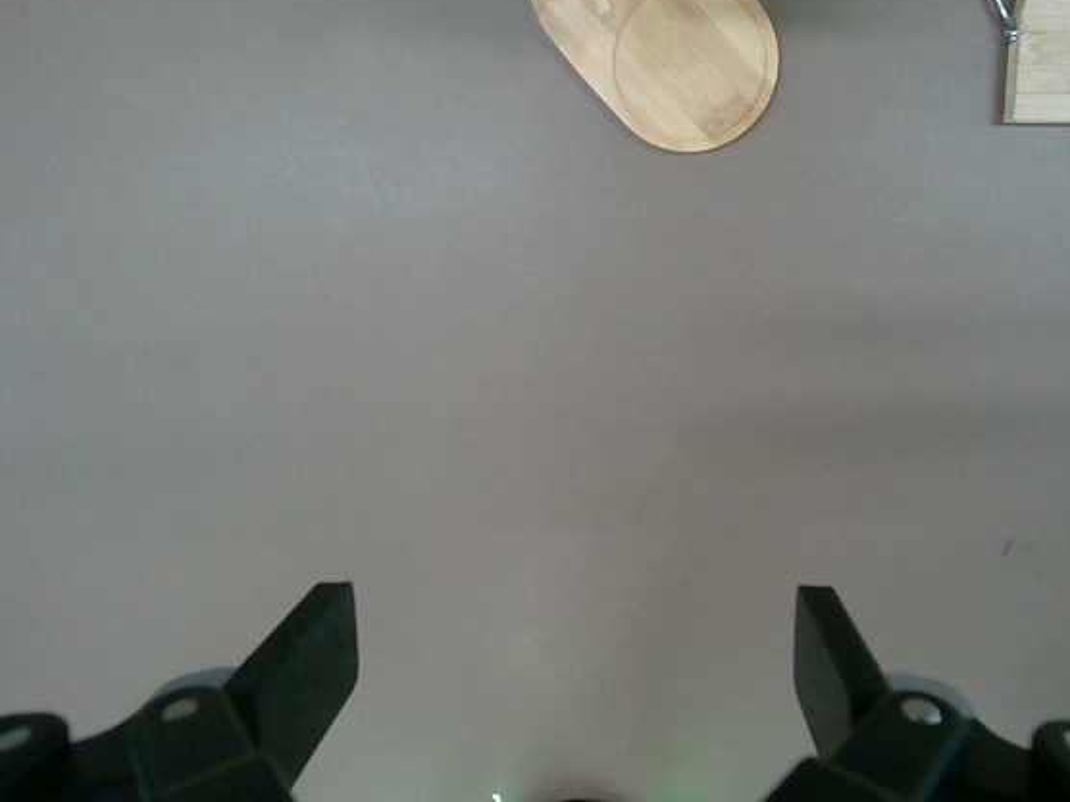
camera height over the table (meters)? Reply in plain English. The camera is at 0.619 m.
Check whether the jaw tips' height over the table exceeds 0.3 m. yes
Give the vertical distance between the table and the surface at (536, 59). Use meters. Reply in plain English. It's 0.000 m up.
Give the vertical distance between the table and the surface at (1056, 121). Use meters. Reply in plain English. Its height is 0.016 m.
